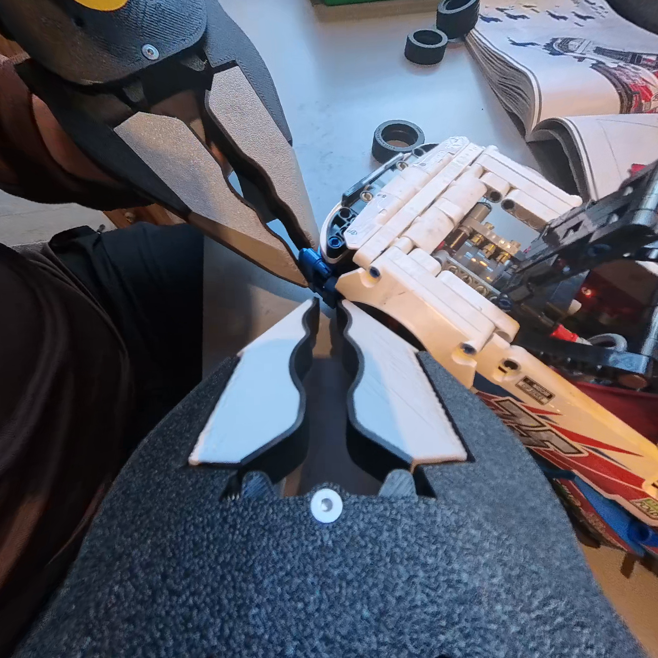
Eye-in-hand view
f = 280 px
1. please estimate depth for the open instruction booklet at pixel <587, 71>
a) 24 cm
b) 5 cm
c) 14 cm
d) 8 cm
a) 24 cm
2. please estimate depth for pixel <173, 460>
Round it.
6 cm.
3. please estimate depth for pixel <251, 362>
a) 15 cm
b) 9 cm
b) 9 cm
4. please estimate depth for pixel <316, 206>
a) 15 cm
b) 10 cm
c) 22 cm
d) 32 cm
c) 22 cm
